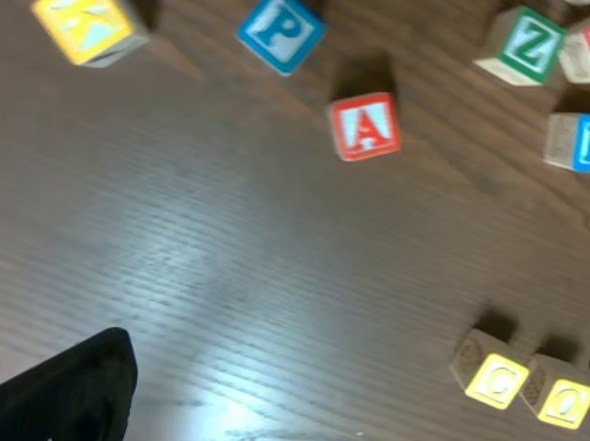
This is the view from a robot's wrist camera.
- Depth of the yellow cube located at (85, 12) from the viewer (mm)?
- approximately 203 mm
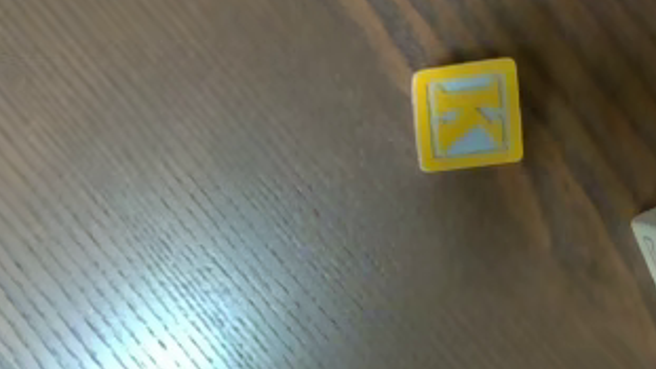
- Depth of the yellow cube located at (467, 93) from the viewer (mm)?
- approximately 201 mm
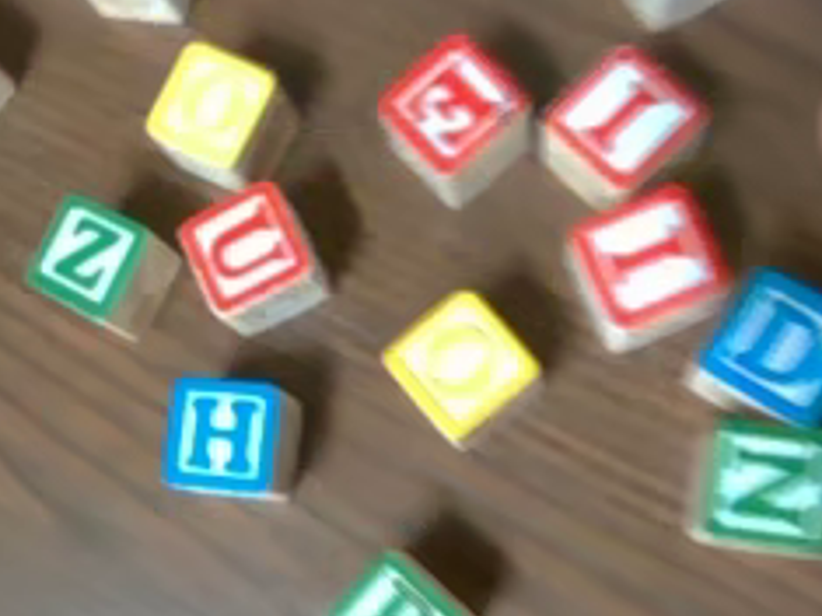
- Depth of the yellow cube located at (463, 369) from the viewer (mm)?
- approximately 299 mm
